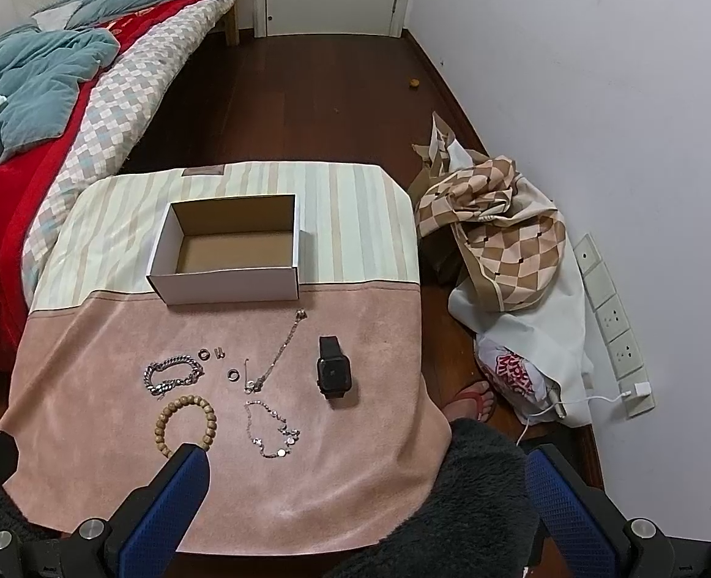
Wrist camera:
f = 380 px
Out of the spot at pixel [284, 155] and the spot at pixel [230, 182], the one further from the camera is the spot at pixel [284, 155].
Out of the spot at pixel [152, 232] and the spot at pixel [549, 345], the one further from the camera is the spot at pixel [549, 345].
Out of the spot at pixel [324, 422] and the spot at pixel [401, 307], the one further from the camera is the spot at pixel [401, 307].
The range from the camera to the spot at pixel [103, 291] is 43.5 centimetres.
